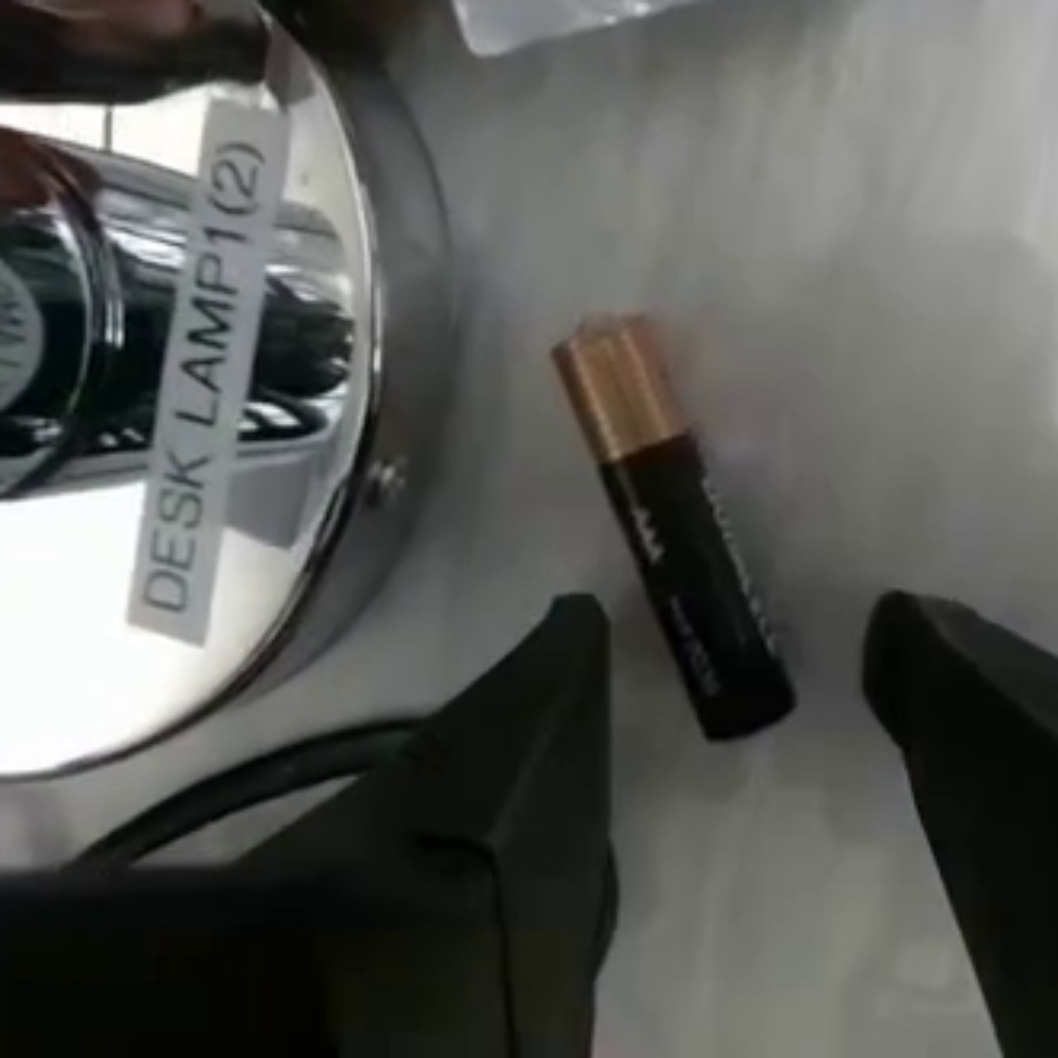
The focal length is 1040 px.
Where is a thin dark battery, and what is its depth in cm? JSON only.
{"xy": [679, 573], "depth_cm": 10.5}
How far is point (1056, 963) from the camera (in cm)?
7.5
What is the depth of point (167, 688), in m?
0.102
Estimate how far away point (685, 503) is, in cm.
10.5
